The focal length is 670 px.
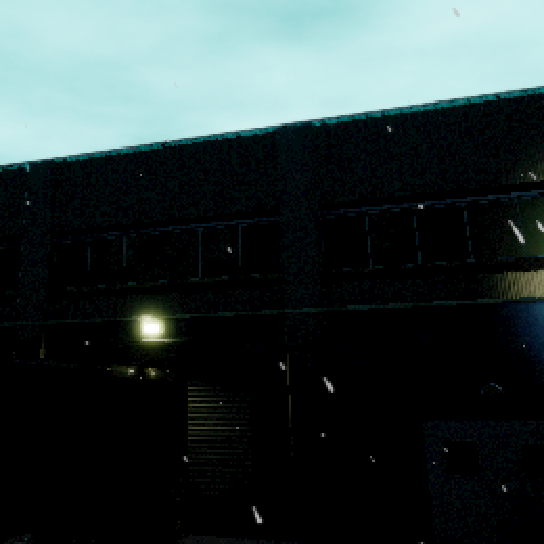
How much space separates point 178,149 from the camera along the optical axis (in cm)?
1906

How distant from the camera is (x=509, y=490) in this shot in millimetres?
15952

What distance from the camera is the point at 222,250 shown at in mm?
18376

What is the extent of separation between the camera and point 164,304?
60.3 feet

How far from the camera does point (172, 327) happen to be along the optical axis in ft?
59.8

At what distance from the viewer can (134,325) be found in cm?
1849

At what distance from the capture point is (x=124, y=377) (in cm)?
1404

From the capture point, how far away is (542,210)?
16654mm
